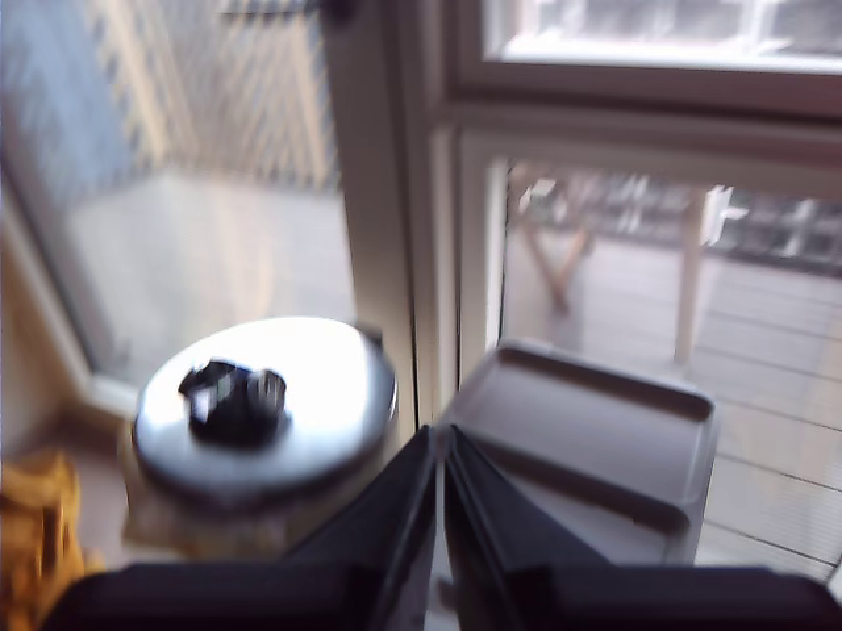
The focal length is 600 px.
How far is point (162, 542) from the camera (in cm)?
61.3
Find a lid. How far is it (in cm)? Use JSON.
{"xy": [329, 381], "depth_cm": 72.0}
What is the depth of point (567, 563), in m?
0.078
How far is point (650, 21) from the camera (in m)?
0.627
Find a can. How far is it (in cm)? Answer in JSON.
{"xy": [236, 396], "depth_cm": 63.4}
